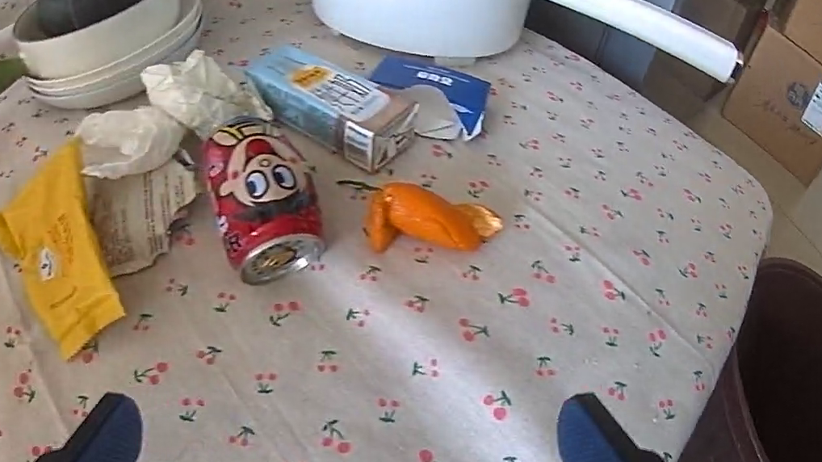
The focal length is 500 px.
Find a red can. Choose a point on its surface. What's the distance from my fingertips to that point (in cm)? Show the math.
Where the fingertips would meet: pixel (346, 389), depth ≈ 13.1 cm
Red can: pixel (265, 204), depth ≈ 24.4 cm
Forward = object depth − fingertip depth = 24.4 − 13.1 = 11.3 cm
Right of the fingertips ≈ -4.1 cm
Down from the fingertips ≈ -6.2 cm
Distance = √(forward² + right² + down²) = √(11.3² + (-4.1)² + (-6.2)²) = 13.5 cm
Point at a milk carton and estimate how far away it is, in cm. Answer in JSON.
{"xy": [329, 103], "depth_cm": 30.8}
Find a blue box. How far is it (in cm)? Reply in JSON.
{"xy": [442, 99], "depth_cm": 34.5}
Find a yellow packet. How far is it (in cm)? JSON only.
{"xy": [63, 253], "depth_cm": 25.1}
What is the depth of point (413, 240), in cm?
28.6
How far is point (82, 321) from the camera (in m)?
0.231
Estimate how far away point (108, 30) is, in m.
0.311
